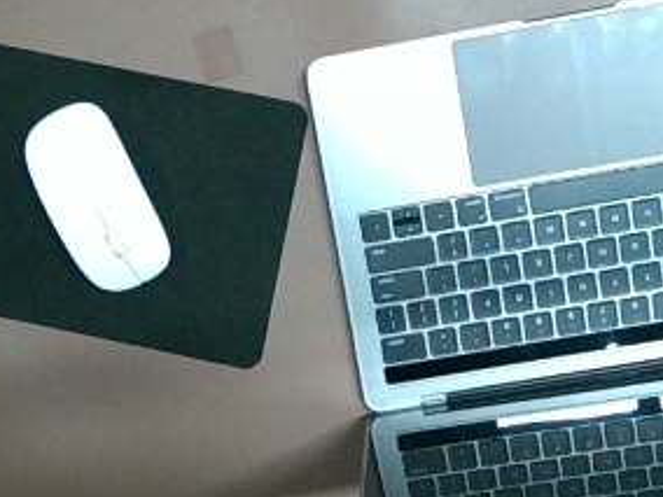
camera range to the surface at (285, 232): 53.9cm.
range to the surface at (510, 283): 53.3cm.
the surface at (528, 138) z-depth: 52.3cm.
depth reading for the surface at (309, 451): 55.2cm.
camera-to-surface at (545, 54) distance: 51.9cm.
the surface at (538, 337) range from camera: 53.4cm.
the surface at (8, 437) distance from lens: 55.9cm.
